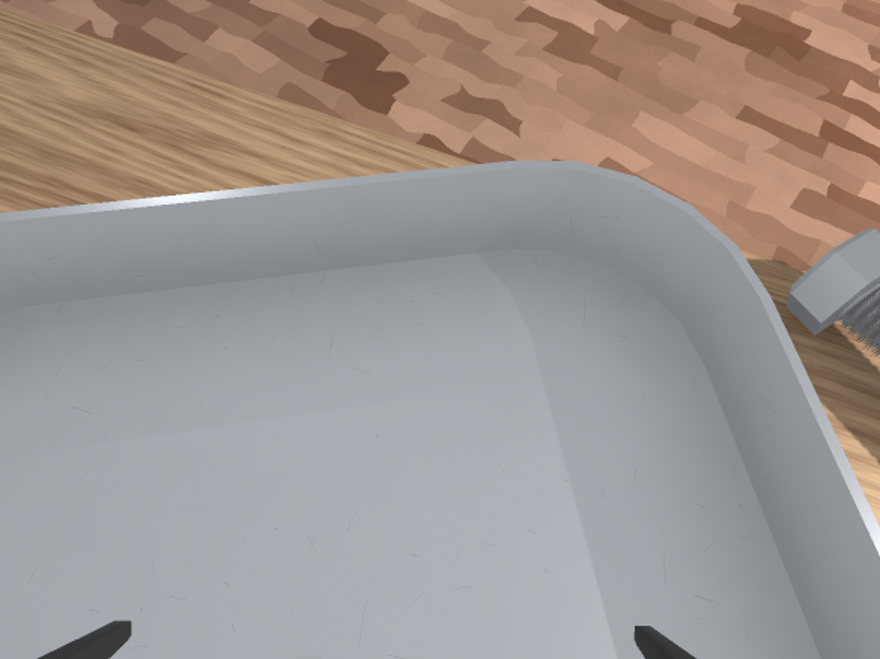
[request] The point at (805, 399) within 80 millimetres of the fingers' ends?
[reply] no
[request] how far is the bolt away from the gripper tips
Measure in millimetres. Roughly is fine. Say it as you would aloud.
[reply] one hundred seventy-seven millimetres
[request] Estimate how much forward motion is left before the fingertips draw even with the point at (480, 336). Measure in millimetres. Roughly is fine. Say it as you would aloud.
[reply] eighty-one millimetres
[request] what in-plane offset gets the end effector aligned with the point at (480, 336) in the wrist cam view
Measure in millimetres. Roughly is fine. Say it as you would aloud.
[reply] twenty-five millimetres right, sixty-five millimetres up
[request] How big is the sideways gap from the hand to the point at (555, 643), and which way? Measure in millimetres. Roughly is fine. Say it as you would aloud.
[reply] forty-two millimetres right
